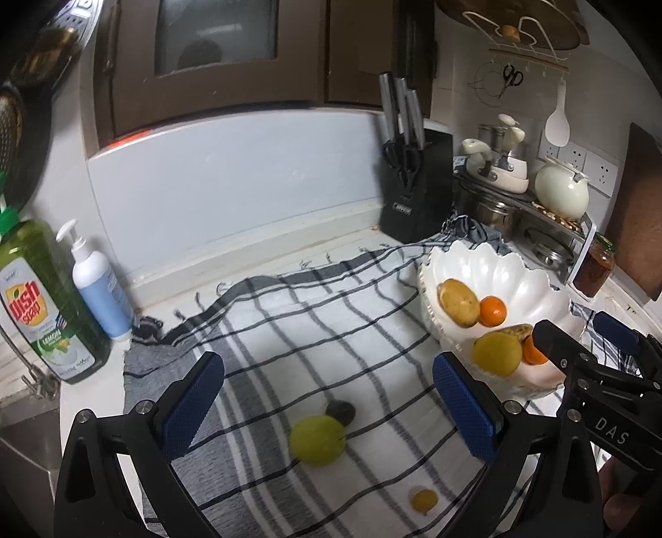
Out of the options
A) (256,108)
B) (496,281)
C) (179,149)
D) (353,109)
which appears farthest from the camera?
(353,109)

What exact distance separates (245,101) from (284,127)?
79 millimetres

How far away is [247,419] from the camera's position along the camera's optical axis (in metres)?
0.22

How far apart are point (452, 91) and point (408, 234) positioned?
451 millimetres

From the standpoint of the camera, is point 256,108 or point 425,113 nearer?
point 256,108

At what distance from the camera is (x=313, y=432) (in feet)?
0.59

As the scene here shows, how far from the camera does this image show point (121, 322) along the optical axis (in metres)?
0.27

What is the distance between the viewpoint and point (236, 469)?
179mm

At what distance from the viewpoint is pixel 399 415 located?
23.1 centimetres

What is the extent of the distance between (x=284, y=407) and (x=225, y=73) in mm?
451

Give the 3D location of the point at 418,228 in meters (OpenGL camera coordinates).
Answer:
(0.179, 0.105, -0.476)

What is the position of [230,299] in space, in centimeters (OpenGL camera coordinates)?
(-13.8, -2.6, -34.0)

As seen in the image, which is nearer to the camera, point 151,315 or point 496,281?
point 151,315

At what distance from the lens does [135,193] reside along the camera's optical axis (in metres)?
0.26

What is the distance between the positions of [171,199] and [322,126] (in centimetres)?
26.6

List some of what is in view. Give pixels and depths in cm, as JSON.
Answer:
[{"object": "green fruit", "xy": [317, 440], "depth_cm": 17.4}, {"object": "striped cloth", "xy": [289, 323], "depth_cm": 32.9}]

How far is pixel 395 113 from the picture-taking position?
354mm

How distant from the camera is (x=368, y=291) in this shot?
1.252ft
